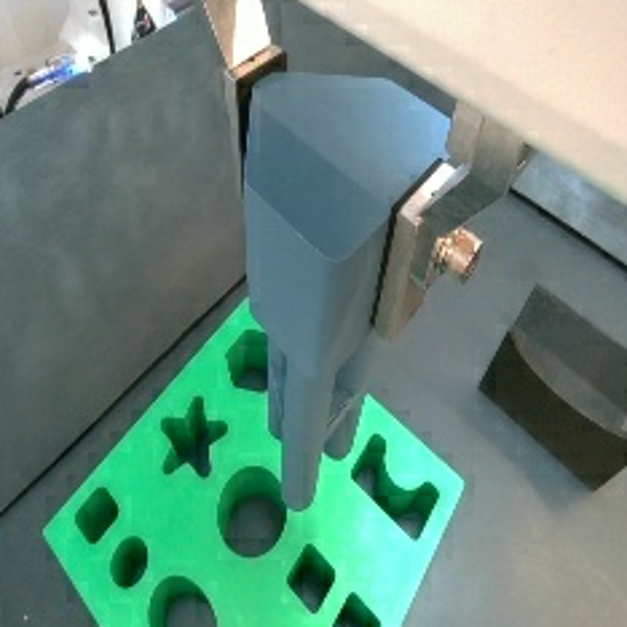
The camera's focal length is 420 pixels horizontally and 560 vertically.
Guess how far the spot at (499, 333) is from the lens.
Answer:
46.5 cm
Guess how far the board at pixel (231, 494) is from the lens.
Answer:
33.8 cm
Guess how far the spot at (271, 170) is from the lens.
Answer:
12.3 cm
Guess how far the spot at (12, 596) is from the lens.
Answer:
31.7 cm
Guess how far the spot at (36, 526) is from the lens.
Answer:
34.3 cm
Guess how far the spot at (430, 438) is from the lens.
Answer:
40.2 cm
